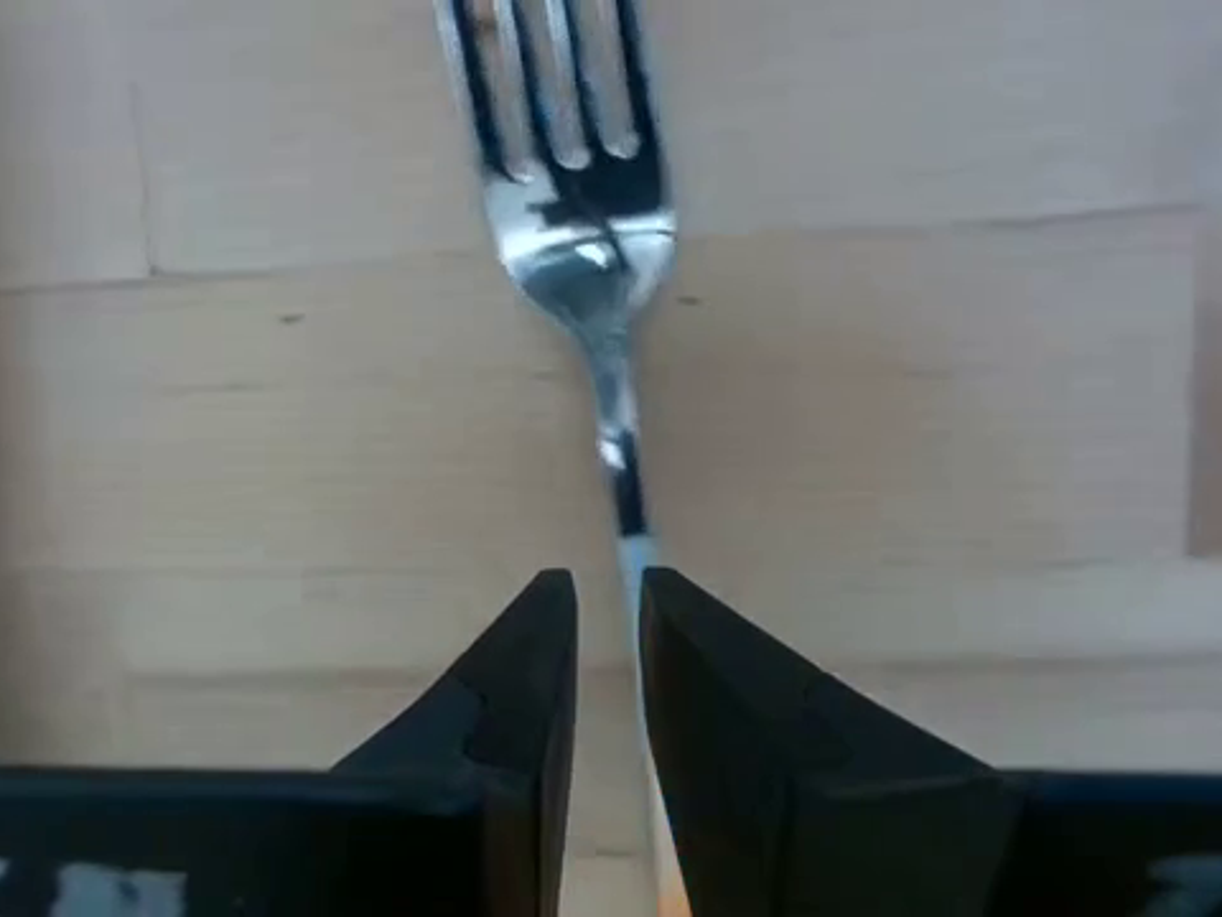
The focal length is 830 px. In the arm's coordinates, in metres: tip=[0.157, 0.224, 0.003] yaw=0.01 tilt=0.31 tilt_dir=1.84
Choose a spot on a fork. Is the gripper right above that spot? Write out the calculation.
Fork: pixel (579, 207)
Spot straight below the gripper: (597, 590)
Gap right in the picture: about -0.002 m
Gap up in the picture: about 0.055 m
Picture right, in the arm's axes = (cos(yaw), sin(yaw)) = (cos(0.01), sin(0.01)) = (1.000, 0.010)
Picture up, in the arm's axes = (-sin(yaw), cos(yaw)) = (-0.010, 1.000)
Move = gap right * picture right + gap up * picture up = -0.002 * (1.000, 0.010) + 0.055 * (-0.010, 1.000) = (-0.003, 0.055) m
Goal = tip + move = (0.157, 0.224) + (-0.003, 0.055) = (0.154, 0.279) m
Distance to move = sqrt((-0.003)^2 + 0.055^2) = 0.055 m
Lined up (within 0.02 m)? 0.055 >= 0.02, so no
